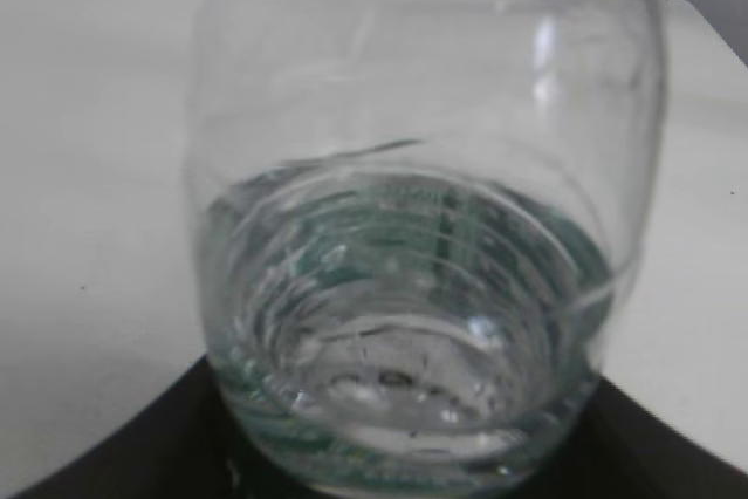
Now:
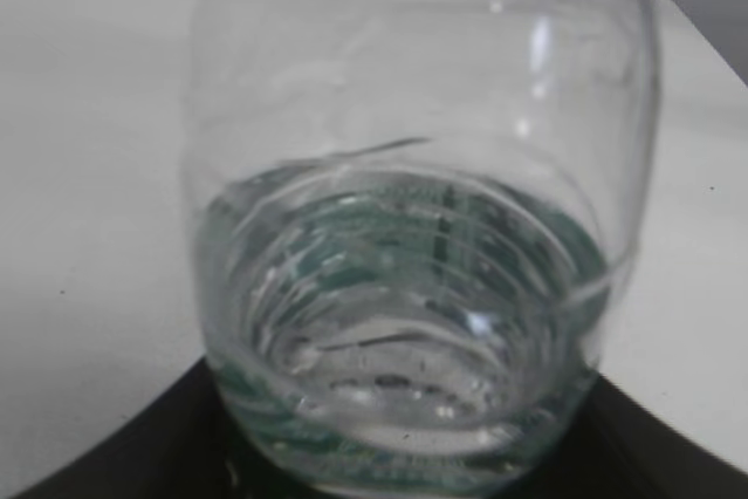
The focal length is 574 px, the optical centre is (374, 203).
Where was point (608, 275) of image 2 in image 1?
[611, 281]
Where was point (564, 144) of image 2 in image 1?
[572, 145]
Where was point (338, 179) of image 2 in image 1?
[341, 180]
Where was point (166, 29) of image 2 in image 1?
[177, 29]
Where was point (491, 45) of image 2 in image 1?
[500, 43]
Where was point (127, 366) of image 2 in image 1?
[137, 366]
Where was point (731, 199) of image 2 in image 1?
[739, 201]
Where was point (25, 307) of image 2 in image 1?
[38, 307]
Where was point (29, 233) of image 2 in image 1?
[43, 234]
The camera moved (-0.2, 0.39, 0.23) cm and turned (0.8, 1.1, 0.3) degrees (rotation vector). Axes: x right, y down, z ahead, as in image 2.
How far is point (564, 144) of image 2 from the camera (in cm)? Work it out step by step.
Match in image 1: (572, 145)
Lens distortion: small
Corrected for the turn = (572, 145) rotated by (-0.8, -1.1, -0.3) degrees = (559, 152)
Parallax in y = 152 - 144 = 8 px, too small to triangulate
Depth ~ 29.2 cm
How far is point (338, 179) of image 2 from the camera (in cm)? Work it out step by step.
Match in image 1: (341, 180)
Lens distortion: small
Corrected for the turn = (341, 180) rotated by (-0.8, -1.1, -0.3) degrees = (330, 188)
Parallax in y = 188 - 179 = 9 px, too small to triangulate
Depth ~ 25.0 cm
